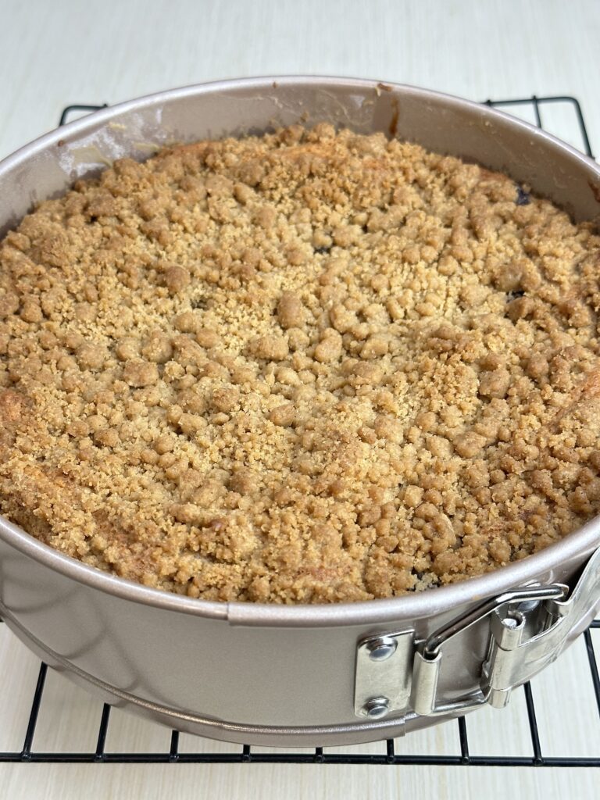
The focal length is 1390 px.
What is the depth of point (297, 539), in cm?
49.6
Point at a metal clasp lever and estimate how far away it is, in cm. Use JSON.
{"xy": [457, 626], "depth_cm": 45.1}
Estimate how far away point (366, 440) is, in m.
0.525
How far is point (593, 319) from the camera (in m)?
0.569
